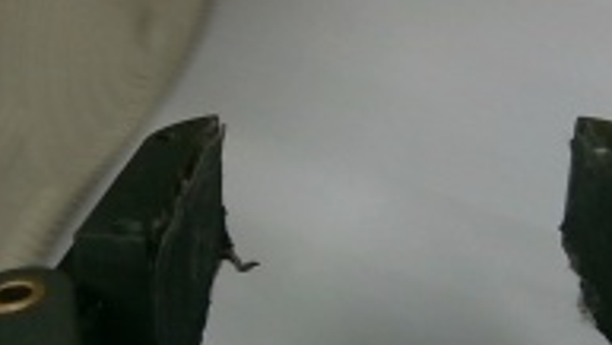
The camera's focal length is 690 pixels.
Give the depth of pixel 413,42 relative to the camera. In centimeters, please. That's 19.3 cm.
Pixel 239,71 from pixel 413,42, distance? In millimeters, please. My estimate is 50 mm.
